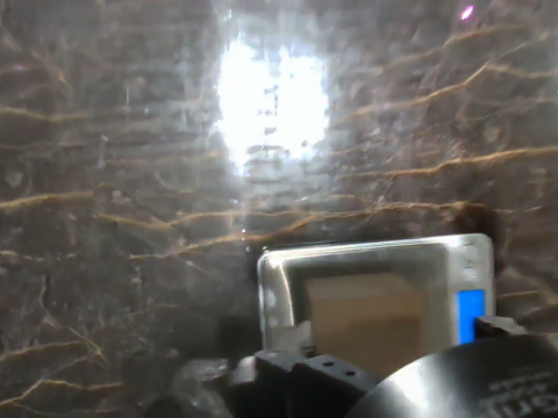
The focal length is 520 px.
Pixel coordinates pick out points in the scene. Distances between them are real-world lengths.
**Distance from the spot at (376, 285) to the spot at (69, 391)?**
approx. 18.0 cm

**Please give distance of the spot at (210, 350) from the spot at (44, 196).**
approx. 12.2 cm

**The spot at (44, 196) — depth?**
approx. 28.6 cm

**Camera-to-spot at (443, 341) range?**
approx. 29.0 cm

